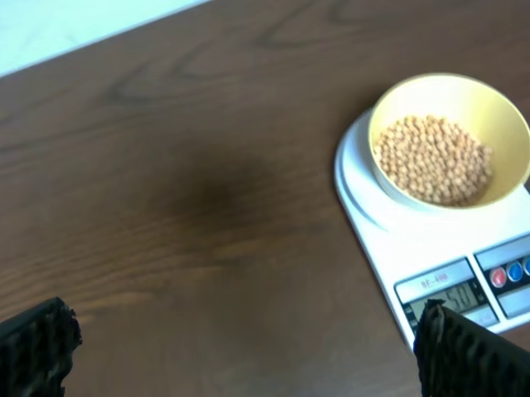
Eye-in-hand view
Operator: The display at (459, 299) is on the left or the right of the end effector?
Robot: Right, as far as I can tell.
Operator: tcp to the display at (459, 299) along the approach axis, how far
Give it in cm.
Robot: 15.4 centimeters forward.
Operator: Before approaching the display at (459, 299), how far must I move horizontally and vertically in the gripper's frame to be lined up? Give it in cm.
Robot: The sideways and vertical offset from the gripper's axis to the display at (459, 299) is 17.1 centimeters right and 12.9 centimeters down.
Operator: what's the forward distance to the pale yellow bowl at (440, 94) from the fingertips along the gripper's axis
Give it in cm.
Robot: Roughly 24.4 centimeters.
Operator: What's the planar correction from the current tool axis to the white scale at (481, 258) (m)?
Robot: Move the gripper 0.193 meters right and 0.103 meters down.
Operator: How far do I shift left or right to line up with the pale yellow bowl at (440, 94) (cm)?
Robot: Maybe 16.3 centimeters right.
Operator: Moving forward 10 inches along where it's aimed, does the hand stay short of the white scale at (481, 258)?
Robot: No
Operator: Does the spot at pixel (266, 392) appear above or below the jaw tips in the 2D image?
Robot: The spot at pixel (266, 392) appears below the jaw tips in the 2D image.
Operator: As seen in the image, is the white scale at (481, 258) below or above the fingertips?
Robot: In the image, the white scale at (481, 258) is above the fingertips.
